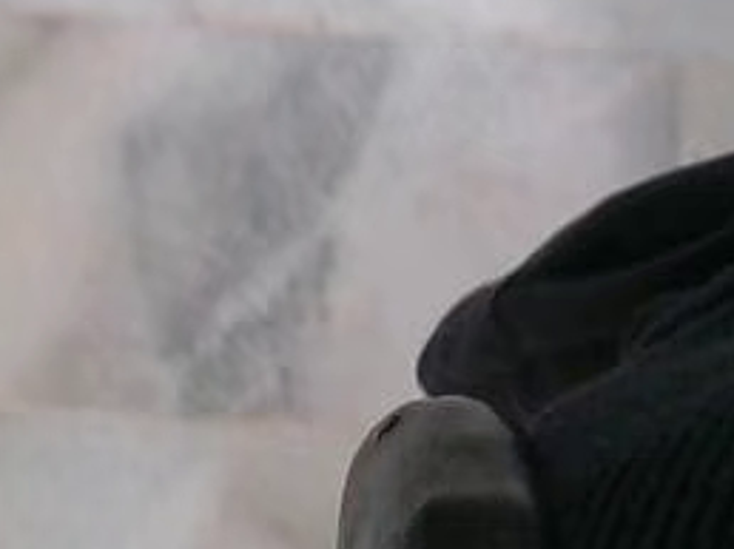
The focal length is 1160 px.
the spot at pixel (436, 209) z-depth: 69.1 cm
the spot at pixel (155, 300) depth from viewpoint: 69.4 cm
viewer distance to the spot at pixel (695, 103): 69.1 cm
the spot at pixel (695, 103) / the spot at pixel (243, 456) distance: 34.2 cm
